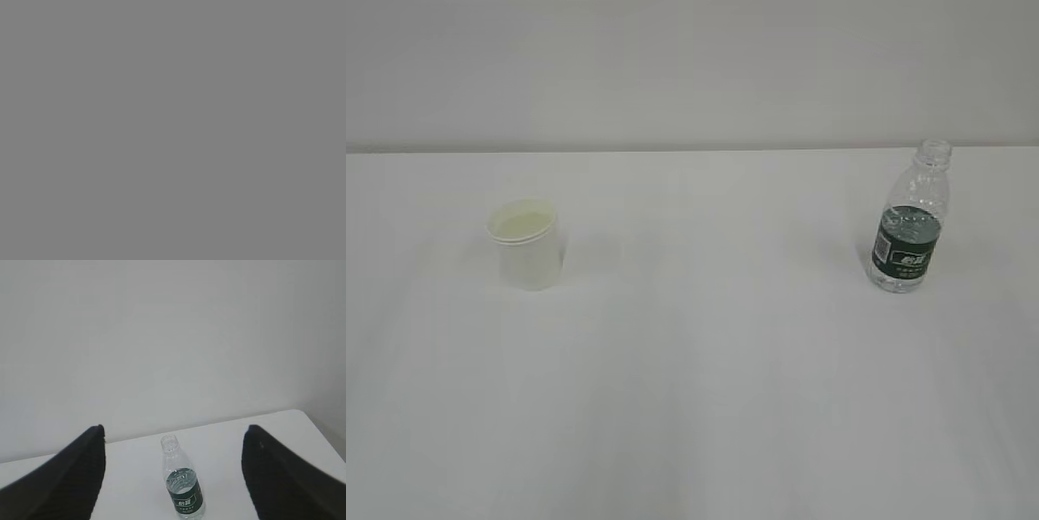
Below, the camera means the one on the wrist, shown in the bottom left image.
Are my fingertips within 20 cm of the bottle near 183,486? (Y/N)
N
